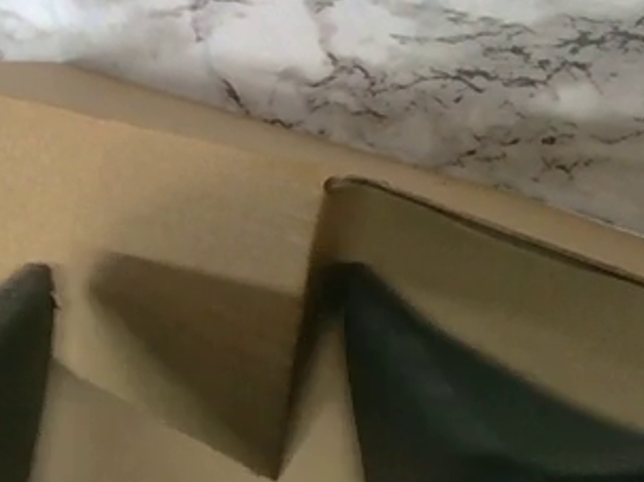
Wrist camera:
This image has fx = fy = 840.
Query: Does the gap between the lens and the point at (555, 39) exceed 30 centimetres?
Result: no
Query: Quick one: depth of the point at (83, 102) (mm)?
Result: roughly 169 millimetres
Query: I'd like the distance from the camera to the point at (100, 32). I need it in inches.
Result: roughly 11 inches
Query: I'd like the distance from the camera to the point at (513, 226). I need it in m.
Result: roughly 0.17 metres
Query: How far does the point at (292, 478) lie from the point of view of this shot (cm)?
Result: roughly 25 centimetres
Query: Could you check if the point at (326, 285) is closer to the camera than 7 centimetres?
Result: no
